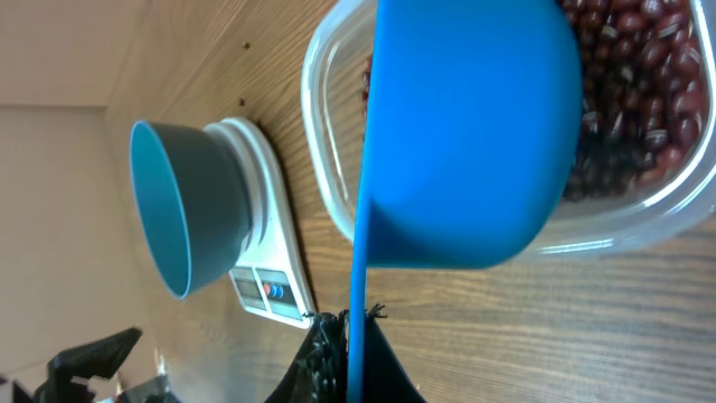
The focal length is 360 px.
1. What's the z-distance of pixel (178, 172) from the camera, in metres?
That's 0.275m.
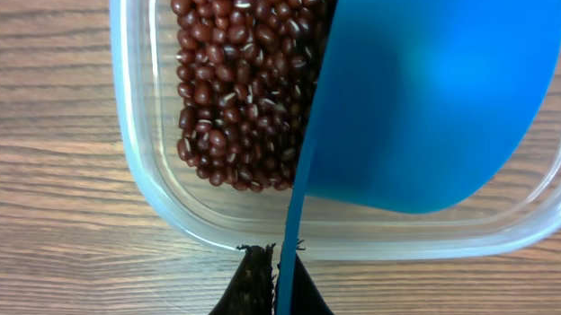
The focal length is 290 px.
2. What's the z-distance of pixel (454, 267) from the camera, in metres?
That's 0.195m.
